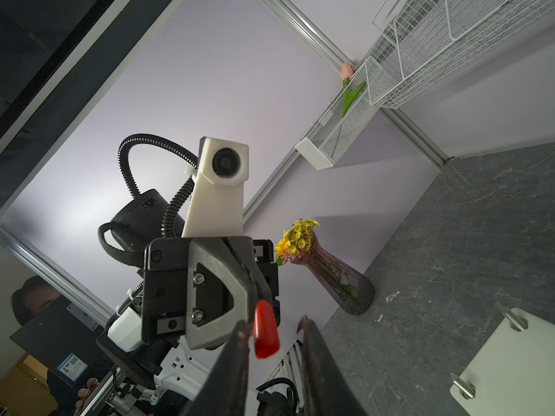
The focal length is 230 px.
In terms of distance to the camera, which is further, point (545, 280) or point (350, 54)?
point (350, 54)

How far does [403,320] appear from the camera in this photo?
1.601 ft

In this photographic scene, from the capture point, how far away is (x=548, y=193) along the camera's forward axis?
1.346ft

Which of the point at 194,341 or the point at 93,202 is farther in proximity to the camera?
the point at 93,202

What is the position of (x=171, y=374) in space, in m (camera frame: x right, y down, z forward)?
(-0.175, 0.255, 0.387)

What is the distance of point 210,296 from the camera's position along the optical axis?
0.149 metres

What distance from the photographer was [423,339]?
0.430 meters

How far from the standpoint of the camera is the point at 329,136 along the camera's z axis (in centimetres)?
60.2

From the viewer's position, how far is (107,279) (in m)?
0.701

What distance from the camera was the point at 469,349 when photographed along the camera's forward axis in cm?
36.2

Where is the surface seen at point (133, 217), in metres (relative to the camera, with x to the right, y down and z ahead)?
(-0.130, 0.008, 0.208)

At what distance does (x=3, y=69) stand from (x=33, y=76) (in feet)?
0.456

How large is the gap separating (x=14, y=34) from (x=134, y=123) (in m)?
1.666

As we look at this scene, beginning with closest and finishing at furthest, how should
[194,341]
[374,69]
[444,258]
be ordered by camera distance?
1. [194,341]
2. [444,258]
3. [374,69]

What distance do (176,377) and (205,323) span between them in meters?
0.334

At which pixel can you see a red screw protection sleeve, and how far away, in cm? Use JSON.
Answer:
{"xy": [265, 335], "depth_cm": 9.8}

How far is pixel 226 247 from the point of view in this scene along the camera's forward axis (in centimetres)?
15.4

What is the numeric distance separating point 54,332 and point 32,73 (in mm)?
1823
